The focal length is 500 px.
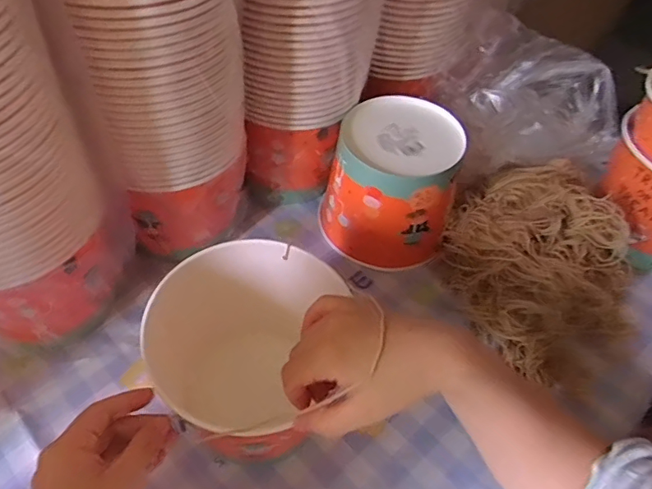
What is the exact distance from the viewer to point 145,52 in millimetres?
354

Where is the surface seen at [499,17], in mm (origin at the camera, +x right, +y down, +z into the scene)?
(212, -279, 628)

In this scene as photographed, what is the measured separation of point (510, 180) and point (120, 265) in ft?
1.49

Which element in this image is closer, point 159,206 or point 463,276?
point 159,206

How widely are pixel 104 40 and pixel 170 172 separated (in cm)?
13.3

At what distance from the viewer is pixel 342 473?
1.443 feet

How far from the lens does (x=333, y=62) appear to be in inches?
19.08

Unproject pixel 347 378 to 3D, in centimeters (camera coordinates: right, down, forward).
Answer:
(1.3, 8.2, 31.1)

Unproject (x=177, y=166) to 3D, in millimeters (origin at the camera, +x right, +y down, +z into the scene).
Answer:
(-135, -71, 444)

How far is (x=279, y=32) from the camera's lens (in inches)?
17.72

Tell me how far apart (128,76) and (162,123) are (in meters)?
0.05

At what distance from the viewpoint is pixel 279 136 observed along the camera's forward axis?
543 millimetres

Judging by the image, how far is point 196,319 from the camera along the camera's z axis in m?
0.44

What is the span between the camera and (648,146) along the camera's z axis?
56.4cm

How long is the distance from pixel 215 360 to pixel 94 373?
0.417ft

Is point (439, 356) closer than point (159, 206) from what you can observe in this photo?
Yes

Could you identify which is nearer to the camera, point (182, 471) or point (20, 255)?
point (20, 255)

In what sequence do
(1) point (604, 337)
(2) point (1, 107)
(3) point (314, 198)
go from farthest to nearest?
(3) point (314, 198) → (1) point (604, 337) → (2) point (1, 107)

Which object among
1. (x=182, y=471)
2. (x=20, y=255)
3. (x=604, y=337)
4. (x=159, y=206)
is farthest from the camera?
(x=604, y=337)

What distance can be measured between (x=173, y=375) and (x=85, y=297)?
4.54 inches

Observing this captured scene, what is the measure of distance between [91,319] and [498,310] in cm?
42.0

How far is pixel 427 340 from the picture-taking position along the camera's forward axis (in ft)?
1.04

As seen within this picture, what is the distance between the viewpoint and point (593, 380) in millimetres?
526
